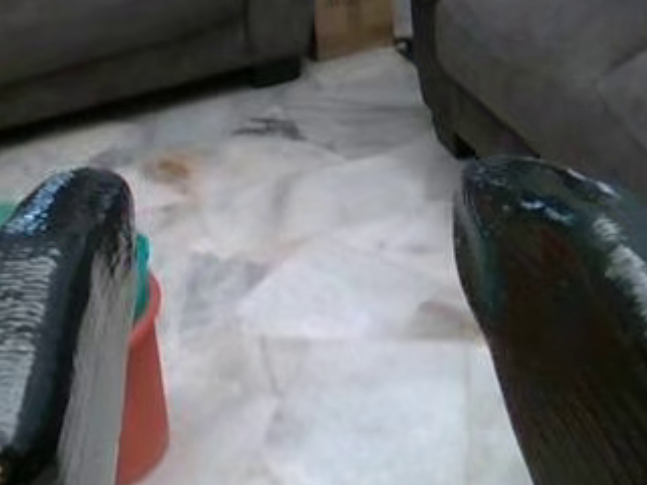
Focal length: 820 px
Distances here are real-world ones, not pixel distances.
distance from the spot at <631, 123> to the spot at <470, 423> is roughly 17.0 inches
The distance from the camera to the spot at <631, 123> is 40.3 inches.
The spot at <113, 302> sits 2.9 inches from the camera.
